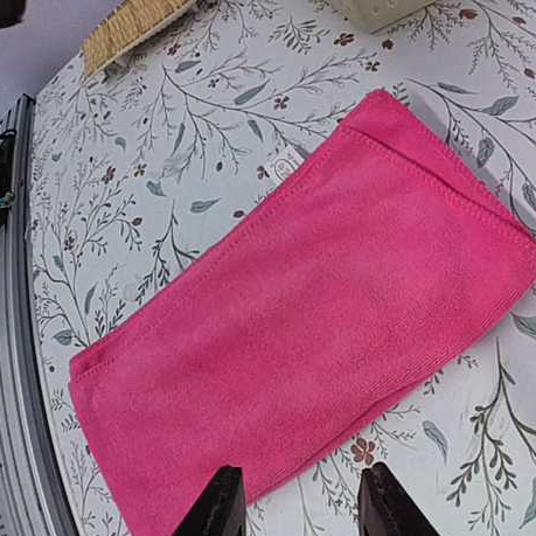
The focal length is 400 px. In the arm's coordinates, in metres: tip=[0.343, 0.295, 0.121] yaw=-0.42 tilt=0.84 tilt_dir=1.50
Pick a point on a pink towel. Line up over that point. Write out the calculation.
Pink towel: at (381, 262)
Going straight down, the gripper lands at: (379, 442)
Error right in the image ≈ 0.009 m
Error up in the image ≈ 0.094 m
Image right, in the arm's axes = (cos(yaw), sin(yaw)) = (cos(-0.42), sin(-0.42)) = (0.913, -0.408)
Image up, in the arm's axes = (-sin(yaw), cos(yaw)) = (0.408, 0.913)
Move = error right × image right + error up × image up = 0.009 × (0.913, -0.408) + 0.094 × (0.408, 0.913) = (0.047, 0.082) m
Goal = tip + move = (0.343, 0.295) + (0.047, 0.082) = (0.390, 0.377) m
Distance to move = √(0.047² + 0.082²) = 0.095 m
Lined up before moving (within 0.02 m)? 0.095 ≥ 0.02, so no
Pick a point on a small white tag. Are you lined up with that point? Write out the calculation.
Small white tag: at (287, 160)
Going straight down, the gripper lands at: (379, 442)
Error right in the image ≈ -0.048 m
Error up in the image ≈ 0.182 m
Image right, in the arm's axes = (cos(yaw), sin(yaw)) = (cos(-0.42), sin(-0.42)) = (0.913, -0.408)
Image up, in the arm's axes = (-sin(yaw), cos(yaw)) = (0.408, 0.913)
Move = error right × image right + error up × image up = -0.048 × (0.913, -0.408) + 0.182 × (0.408, 0.913) = (0.030, 0.186) m
Goal = tip + move = (0.343, 0.295) + (0.030, 0.186) = (0.373, 0.481) m
Distance to move = √(0.030² + 0.186²) = 0.188 m
Lined up (within 0.02 m)? 0.188 ≥ 0.02, so no
